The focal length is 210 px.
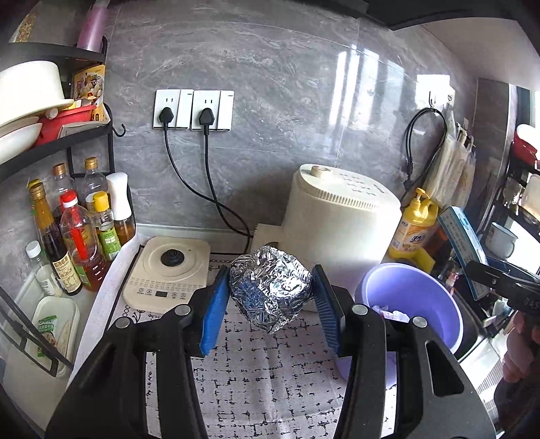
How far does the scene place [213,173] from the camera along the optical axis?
1.512 feet

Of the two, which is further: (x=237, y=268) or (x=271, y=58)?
(x=271, y=58)

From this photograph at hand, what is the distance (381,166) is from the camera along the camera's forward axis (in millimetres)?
510

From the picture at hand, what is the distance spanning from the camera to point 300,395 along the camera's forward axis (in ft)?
0.794

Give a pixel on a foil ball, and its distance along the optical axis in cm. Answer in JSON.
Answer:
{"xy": [270, 287], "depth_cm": 9.9}

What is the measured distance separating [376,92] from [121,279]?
2.462 ft

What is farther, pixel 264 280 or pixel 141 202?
pixel 141 202

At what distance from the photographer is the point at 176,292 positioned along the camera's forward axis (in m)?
0.361

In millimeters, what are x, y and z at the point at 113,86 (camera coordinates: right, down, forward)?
(-360, -304, 307)

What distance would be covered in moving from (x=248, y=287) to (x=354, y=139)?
0.484 m

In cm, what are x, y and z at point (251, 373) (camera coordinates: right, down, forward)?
(-3.0, 24.8, 27.2)

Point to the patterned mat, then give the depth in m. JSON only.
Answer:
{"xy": [270, 374], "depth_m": 0.273}

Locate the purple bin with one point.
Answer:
(451, 316)

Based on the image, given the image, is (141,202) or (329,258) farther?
(141,202)

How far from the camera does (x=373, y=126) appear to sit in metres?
0.452

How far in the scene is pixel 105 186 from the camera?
0.357 metres

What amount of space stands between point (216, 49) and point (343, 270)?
50.0cm

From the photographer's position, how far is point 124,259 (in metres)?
0.405

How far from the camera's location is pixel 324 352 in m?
0.320

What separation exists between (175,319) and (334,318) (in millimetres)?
65
